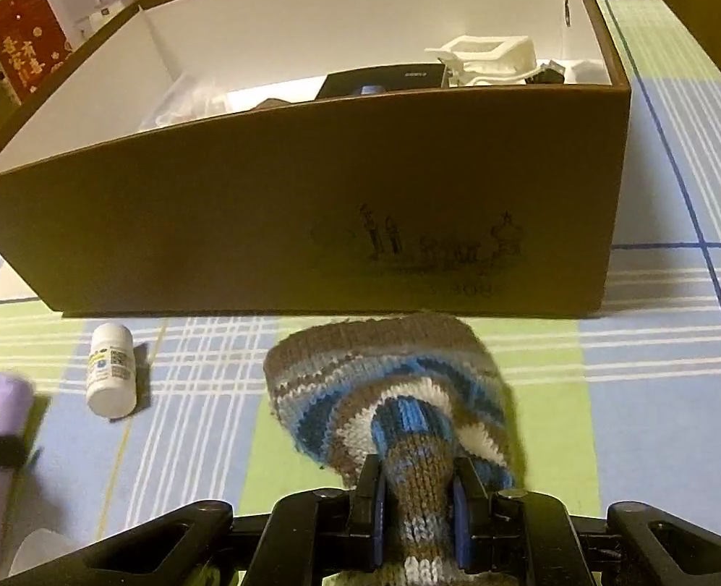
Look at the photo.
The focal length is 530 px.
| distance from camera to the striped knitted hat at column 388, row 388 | 15.1 cm |
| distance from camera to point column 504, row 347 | 23.6 cm |
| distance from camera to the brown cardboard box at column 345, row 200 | 20.5 cm |
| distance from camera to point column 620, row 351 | 21.9 cm |
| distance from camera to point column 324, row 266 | 24.1 cm |
